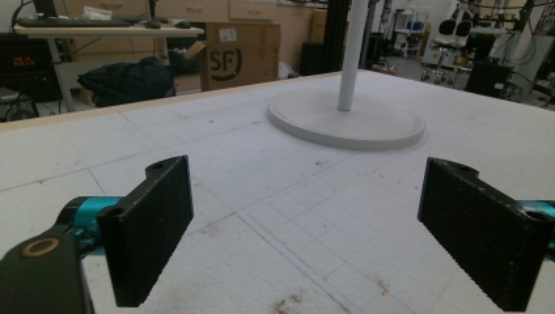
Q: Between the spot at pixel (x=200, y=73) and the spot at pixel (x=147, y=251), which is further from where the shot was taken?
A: In this photo, of the spot at pixel (x=147, y=251) and the spot at pixel (x=200, y=73), the more distant one is the spot at pixel (x=200, y=73).
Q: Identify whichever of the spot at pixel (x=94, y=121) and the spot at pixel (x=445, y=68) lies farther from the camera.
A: In this photo, of the spot at pixel (x=94, y=121) and the spot at pixel (x=445, y=68), the more distant one is the spot at pixel (x=445, y=68).
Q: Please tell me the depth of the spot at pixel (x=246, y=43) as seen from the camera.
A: The photo places the spot at pixel (x=246, y=43) at a depth of 190 cm.
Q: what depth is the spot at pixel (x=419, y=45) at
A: From the viewpoint of this photo, the spot at pixel (x=419, y=45) is 357 cm away.
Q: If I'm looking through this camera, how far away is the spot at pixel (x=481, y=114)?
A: From where the picture was taken, the spot at pixel (x=481, y=114) is about 46 cm away.
